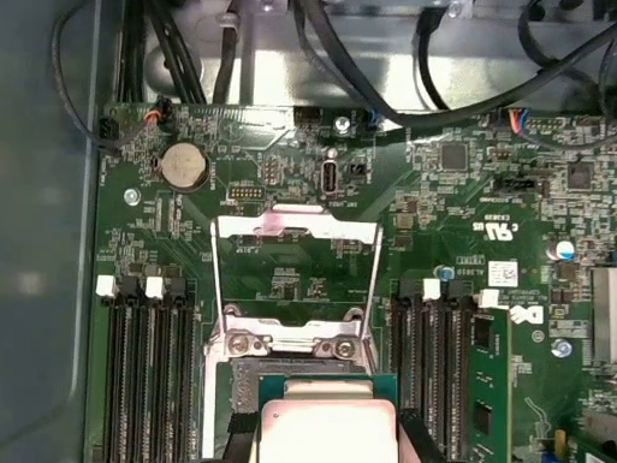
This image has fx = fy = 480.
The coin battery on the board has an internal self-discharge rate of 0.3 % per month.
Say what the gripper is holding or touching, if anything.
It is holding a processor with a shiny metal lid and a green edge.
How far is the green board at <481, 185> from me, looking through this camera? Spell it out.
two hundred nineteen millimetres
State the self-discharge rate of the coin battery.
The coin battery's self-discharge rate is 0.3 % per month.
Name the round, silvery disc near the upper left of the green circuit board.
It is a coin cell battery.
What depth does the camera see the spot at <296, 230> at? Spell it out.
two hundred fifteen millimetres
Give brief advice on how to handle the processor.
Hold it by its edges and avoid touching the contacts.
